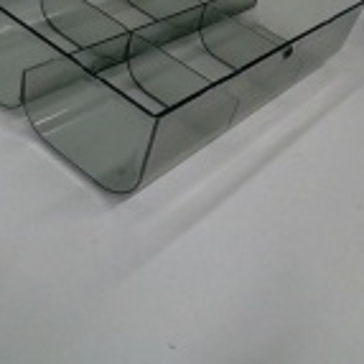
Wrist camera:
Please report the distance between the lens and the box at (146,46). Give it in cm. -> 26.2 centimeters
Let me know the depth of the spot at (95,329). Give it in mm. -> 172 millimeters
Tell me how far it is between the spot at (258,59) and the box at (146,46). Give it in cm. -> 6.6 centimeters
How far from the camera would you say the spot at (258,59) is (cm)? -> 22.0 centimeters
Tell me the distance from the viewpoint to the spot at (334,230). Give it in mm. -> 230 millimeters
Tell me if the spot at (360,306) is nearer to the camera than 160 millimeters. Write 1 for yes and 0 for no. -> 0
